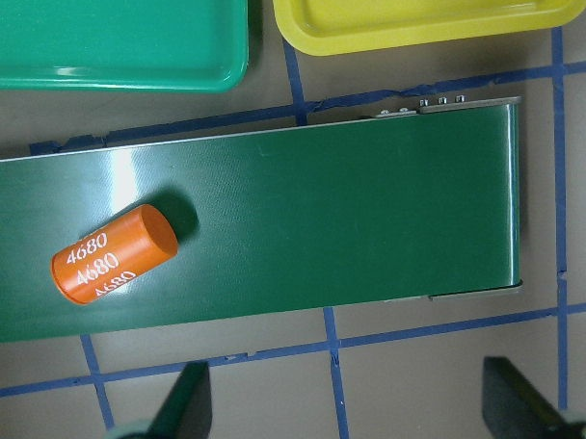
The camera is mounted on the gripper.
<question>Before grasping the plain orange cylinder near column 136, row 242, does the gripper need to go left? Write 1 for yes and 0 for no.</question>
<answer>1</answer>
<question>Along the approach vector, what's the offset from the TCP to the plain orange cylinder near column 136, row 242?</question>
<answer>approximately 17.5 cm</answer>
